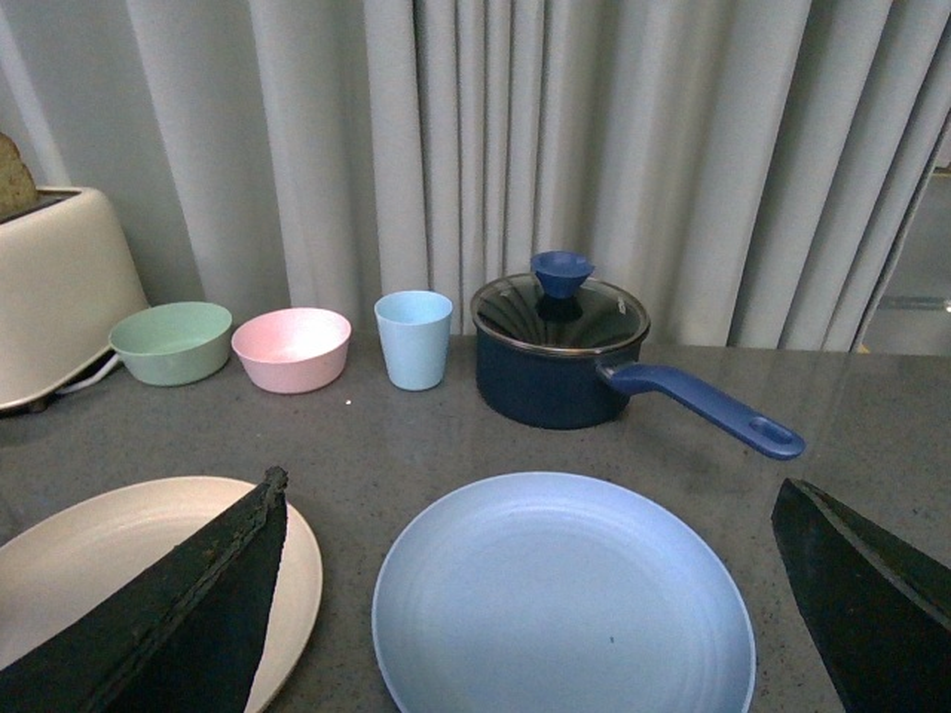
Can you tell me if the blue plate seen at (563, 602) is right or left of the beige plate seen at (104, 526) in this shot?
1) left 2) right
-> 2
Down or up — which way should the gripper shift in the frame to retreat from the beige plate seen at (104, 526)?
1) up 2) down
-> 1
